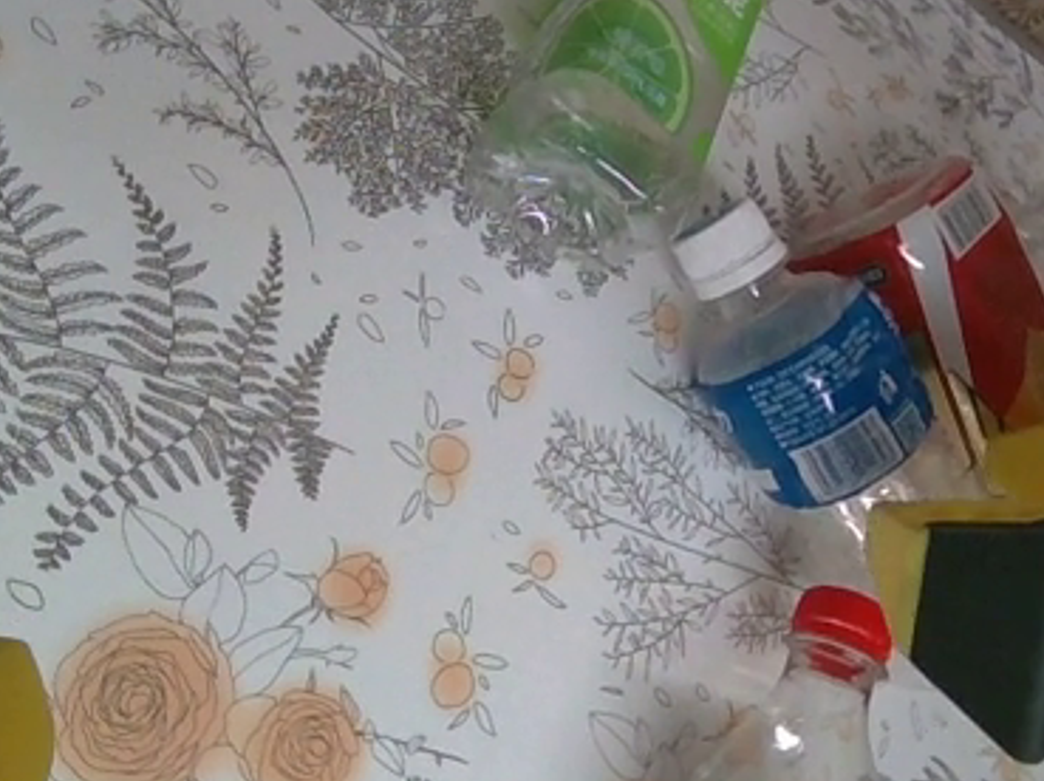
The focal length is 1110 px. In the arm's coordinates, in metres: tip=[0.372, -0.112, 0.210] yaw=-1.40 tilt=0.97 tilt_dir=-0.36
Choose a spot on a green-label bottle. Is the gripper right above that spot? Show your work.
Green-label bottle: pixel (635, 55)
Spot straight below the gripper: (74, 676)
Offset right in the picture ~ 0.114 m
Offset up in the picture ~ 0.163 m
Picture right, in the arm's axes = (cos(yaw), sin(yaw)) = (cos(-1.40), sin(-1.40)) = (0.170, -0.985)
Picture up, in the arm's axes = (-sin(yaw), cos(yaw)) = (0.985, 0.170)
Move = offset right * picture right + offset up * picture up = 0.114 * (0.170, -0.985) + 0.163 * (0.985, 0.170) = (0.180, -0.085) m
Goal = tip + move = (0.372, -0.112) + (0.180, -0.085) = (0.552, -0.197) m
Distance to move = sqrt(0.180**2 + (-0.085)**2) = 0.199 m
Lined up (within 0.02 m)? 0.199 >= 0.02, so no
